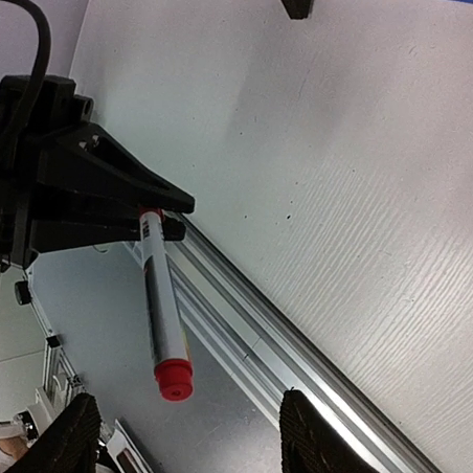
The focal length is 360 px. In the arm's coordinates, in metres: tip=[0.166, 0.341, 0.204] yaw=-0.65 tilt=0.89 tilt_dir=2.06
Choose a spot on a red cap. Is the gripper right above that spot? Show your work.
Red cap: pixel (173, 373)
Going straight down, the gripper lands at: (404, 272)
Offset right in the image ≈ -0.003 m
Offset up in the image ≈ 0.013 m (measured in the arm's xy plane; from this camera angle, the point appears below the landing spot)
Image right, in the arm's axes = (cos(yaw), sin(yaw)) = (cos(-0.65), sin(-0.65)) = (0.796, -0.605)
Image up, in the arm's axes = (-sin(yaw), cos(yaw)) = (0.605, 0.796)
Move = offset right × image right + offset up × image up = -0.003 × (0.796, -0.605) + 0.013 × (0.605, 0.796) = (0.005, 0.012) m
Target = tip + move = (0.166, 0.341) + (0.005, 0.012) = (0.171, 0.353) m
Distance to move = √(0.005² + 0.012²) = 0.013 m
Lined up (within 0.02 m)? 0.013 < 0.02, so yes
